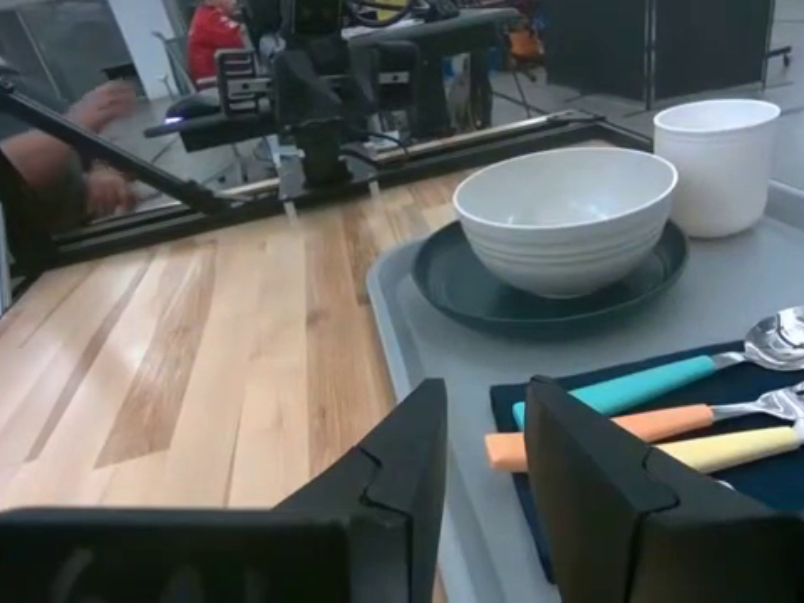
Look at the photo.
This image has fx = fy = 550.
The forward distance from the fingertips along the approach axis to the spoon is 171 millimeters.
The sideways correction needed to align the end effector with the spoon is 185 millimeters right.
